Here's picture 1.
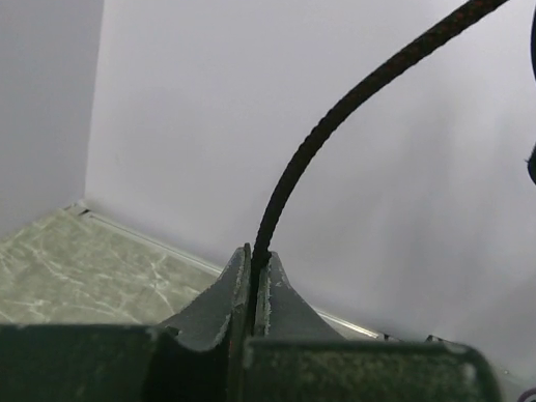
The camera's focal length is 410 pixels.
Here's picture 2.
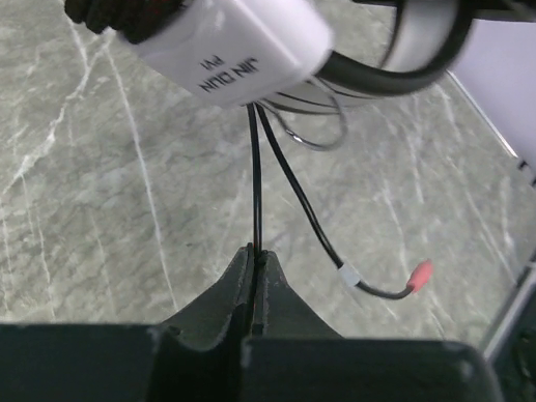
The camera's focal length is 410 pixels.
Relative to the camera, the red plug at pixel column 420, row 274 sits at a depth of 39 cm.
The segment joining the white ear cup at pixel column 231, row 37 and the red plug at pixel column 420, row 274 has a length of 35 cm.
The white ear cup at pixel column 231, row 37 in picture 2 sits 9 cm from the camera.
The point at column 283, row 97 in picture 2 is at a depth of 12 cm.
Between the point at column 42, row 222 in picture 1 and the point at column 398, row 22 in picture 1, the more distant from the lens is the point at column 42, row 222 in picture 1.
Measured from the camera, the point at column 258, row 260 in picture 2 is 13 cm away.
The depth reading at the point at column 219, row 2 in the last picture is 8 cm.
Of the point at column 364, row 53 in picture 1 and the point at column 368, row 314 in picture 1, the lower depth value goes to the point at column 364, row 53 in picture 1.
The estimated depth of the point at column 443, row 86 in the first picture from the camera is 57 cm.
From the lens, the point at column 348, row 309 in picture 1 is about 74 cm away.
